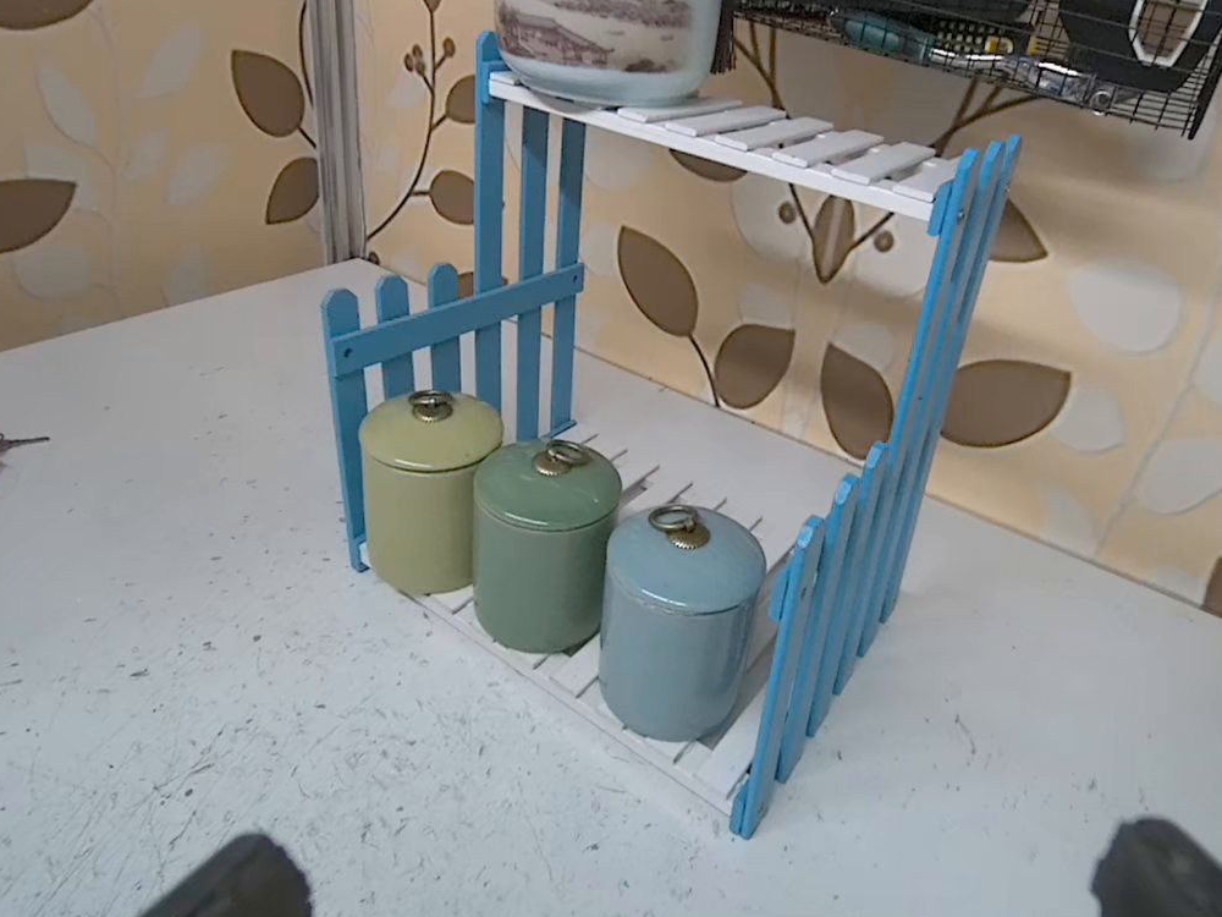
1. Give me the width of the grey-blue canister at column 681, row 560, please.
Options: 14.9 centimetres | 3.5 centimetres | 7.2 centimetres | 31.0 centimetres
7.2 centimetres
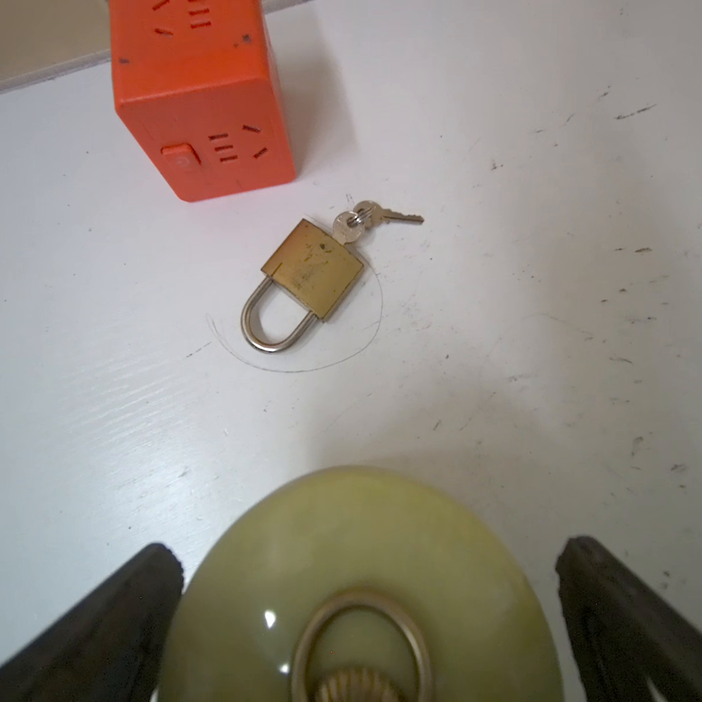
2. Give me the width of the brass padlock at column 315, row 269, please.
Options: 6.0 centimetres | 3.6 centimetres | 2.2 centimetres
3.6 centimetres
